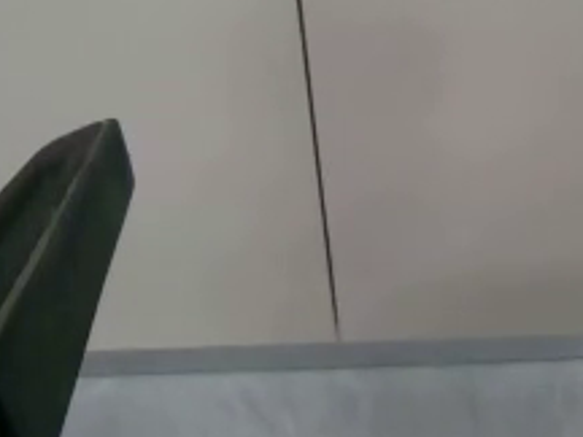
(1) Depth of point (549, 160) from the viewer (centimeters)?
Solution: Approximately 60.2cm.
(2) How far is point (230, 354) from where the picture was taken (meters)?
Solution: 0.883m.
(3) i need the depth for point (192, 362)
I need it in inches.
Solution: It's 35.4in away.
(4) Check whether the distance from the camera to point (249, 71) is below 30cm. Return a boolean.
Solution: false
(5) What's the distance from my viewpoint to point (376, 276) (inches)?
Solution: The depth is 27.7in.
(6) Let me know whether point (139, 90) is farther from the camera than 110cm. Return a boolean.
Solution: false
